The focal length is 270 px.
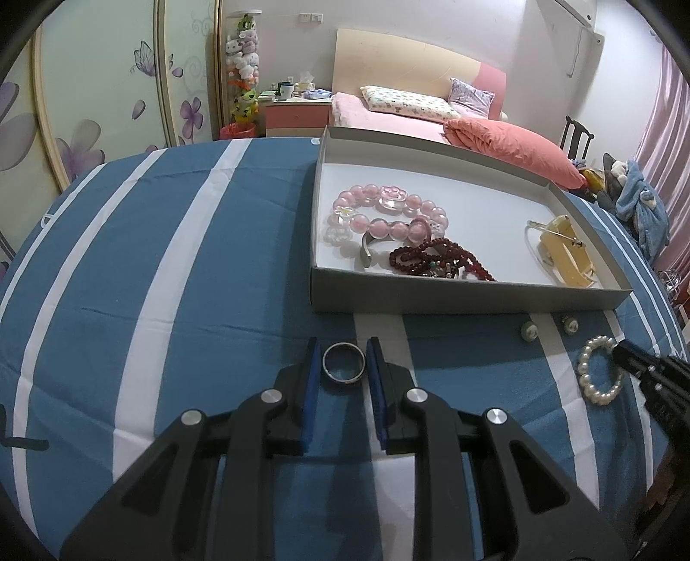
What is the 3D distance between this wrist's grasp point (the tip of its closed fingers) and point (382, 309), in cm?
3.0

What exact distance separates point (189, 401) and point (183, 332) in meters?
0.039

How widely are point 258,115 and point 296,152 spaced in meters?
1.740

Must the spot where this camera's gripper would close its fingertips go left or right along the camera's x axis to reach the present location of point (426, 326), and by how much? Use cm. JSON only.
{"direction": "right", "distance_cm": 4.7}

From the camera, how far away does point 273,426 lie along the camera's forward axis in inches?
2.61

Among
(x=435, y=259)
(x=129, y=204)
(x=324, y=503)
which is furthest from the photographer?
(x=129, y=204)

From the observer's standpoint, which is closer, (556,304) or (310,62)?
(556,304)

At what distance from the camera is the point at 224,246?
168mm

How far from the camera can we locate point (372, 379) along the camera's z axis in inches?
3.69

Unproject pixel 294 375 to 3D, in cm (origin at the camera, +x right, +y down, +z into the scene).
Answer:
(-1.8, 3.4, 9.0)

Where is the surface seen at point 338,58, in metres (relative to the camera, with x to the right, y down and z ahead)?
(-0.041, -1.606, 1.412)

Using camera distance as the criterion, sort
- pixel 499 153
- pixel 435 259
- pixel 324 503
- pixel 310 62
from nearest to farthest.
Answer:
pixel 324 503 < pixel 435 259 < pixel 499 153 < pixel 310 62

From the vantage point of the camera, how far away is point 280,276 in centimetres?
15.6

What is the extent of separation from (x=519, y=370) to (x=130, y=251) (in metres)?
0.285

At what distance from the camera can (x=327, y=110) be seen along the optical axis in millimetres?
1488

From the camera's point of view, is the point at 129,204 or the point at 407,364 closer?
the point at 407,364

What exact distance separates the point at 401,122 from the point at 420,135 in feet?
0.619

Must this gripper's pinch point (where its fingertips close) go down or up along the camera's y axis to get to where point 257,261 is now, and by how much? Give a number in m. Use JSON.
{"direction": "up", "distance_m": 0.047}

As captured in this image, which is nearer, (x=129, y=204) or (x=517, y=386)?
(x=517, y=386)

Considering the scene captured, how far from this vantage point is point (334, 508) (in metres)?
0.081

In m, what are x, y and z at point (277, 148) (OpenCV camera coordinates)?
(-0.078, -0.155, 0.273)

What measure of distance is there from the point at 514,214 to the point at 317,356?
267 mm

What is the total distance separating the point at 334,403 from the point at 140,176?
1.052 ft

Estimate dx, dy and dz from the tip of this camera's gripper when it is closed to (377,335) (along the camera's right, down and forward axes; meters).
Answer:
(0.018, -0.006, 0.008)

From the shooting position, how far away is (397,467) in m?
0.095

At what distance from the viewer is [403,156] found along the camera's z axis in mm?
264

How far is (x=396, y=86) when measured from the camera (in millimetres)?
1594
